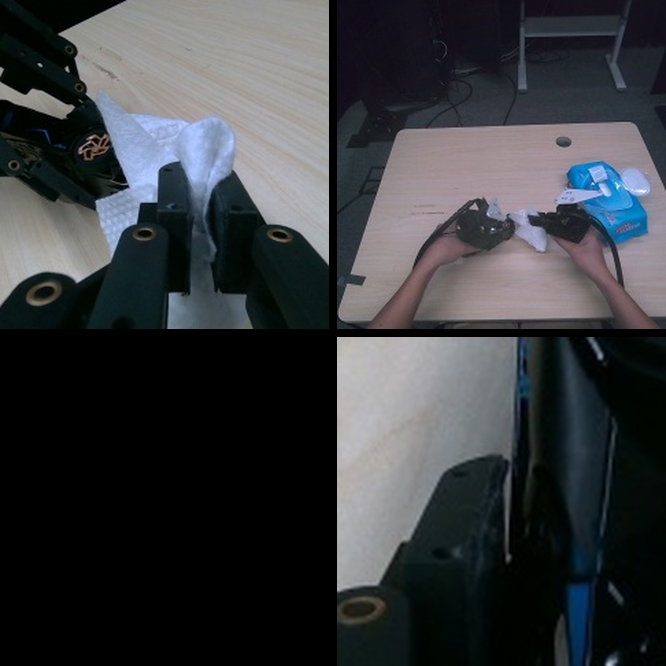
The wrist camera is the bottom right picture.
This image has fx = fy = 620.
Query: Relative to the camera, is point (347, 432) nearer than point (478, 570)? Write 1 for yes and 0 for no.
Result: 0
Query: From this vantage point, how far off is the black toy car near (641, 475)?
Result: Approximately 0.070 meters.
Query: From where this photo was taken, how far away is point (650, 395)?
Result: Point (650, 395) sits about 0.067 meters away.
Query: Point (472, 647) — depth?
Result: Its depth is about 0.075 meters.
Query: how far is it the black toy car near (641, 475) to point (347, 432)
Result: About 0.091 meters.
